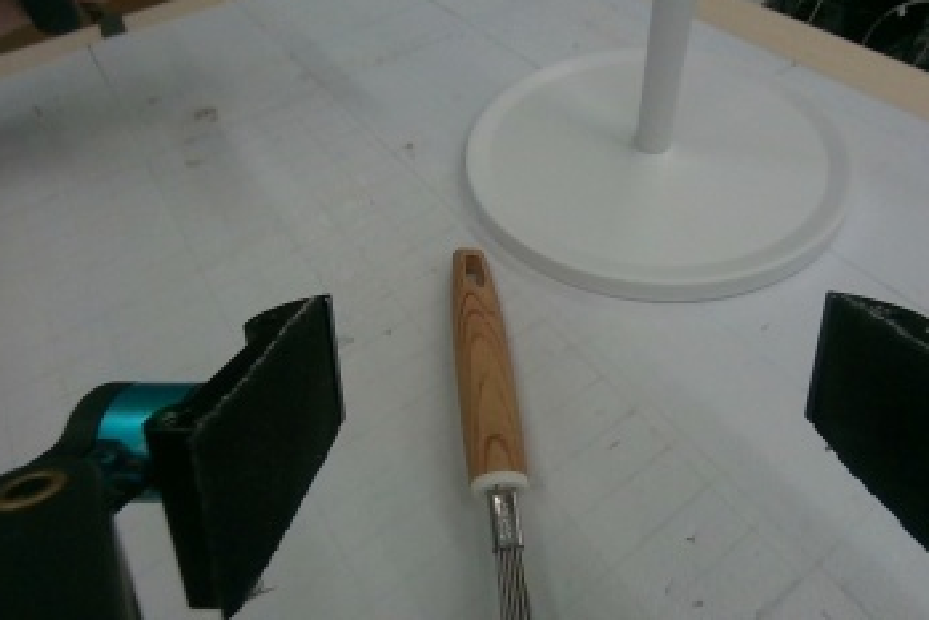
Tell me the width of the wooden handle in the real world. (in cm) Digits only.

1.9

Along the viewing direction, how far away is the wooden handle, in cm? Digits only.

21.0

